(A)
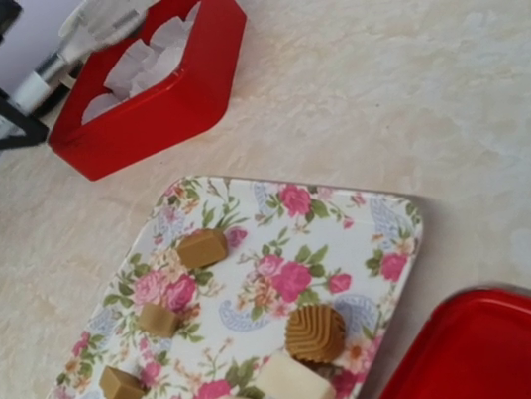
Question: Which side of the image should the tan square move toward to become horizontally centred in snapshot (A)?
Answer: Right.

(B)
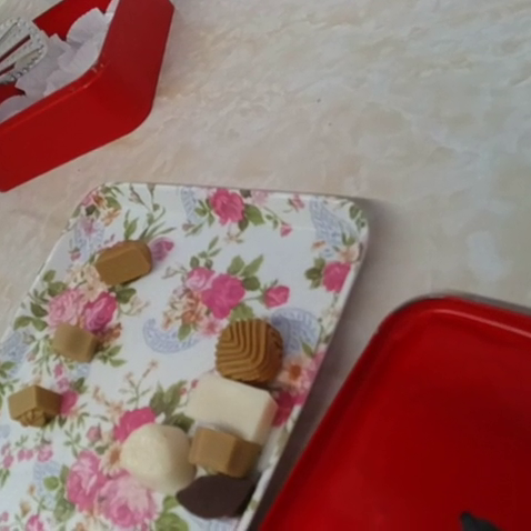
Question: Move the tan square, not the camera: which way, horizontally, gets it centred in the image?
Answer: Right.

